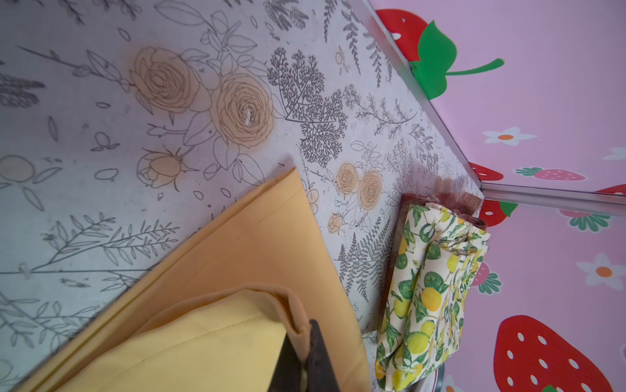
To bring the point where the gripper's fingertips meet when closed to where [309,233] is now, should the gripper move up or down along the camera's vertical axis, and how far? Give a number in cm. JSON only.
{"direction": "up", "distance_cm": 3.0}

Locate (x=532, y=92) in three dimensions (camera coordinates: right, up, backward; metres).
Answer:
(0.260, 0.120, -0.249)

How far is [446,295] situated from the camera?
0.231 metres

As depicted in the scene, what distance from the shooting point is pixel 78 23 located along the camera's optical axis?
0.086m

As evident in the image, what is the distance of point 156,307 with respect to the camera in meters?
0.119

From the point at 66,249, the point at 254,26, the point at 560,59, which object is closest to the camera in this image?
the point at 66,249

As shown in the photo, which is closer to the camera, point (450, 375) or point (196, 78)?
point (196, 78)

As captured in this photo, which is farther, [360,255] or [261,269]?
[360,255]

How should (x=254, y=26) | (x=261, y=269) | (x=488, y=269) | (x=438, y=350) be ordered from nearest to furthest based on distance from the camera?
(x=254, y=26), (x=261, y=269), (x=438, y=350), (x=488, y=269)

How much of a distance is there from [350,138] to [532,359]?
63.5 cm

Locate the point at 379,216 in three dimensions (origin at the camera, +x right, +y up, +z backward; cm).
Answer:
(8.6, -1.2, -24.9)

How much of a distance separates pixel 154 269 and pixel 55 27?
10.2 centimetres

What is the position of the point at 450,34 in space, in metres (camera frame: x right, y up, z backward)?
(0.141, 0.154, -0.211)

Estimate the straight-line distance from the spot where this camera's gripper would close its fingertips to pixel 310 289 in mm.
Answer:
100

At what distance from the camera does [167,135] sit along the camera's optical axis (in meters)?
0.111

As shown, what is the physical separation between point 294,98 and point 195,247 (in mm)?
111

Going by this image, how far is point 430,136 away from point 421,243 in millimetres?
145

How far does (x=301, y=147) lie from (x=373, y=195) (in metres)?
0.108

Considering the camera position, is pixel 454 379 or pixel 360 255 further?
pixel 454 379

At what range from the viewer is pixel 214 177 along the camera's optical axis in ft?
0.422

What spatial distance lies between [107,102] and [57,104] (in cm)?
1.5

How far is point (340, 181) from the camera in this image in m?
0.197

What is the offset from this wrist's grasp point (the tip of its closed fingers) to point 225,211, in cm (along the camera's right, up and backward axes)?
(-4.8, 4.7, -4.2)

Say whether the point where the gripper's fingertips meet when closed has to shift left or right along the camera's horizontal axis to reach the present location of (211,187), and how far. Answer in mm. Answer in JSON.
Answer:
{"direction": "left", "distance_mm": 54}

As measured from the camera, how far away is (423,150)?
28.8cm

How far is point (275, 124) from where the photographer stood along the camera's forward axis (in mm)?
147

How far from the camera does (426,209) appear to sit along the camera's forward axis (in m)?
0.236
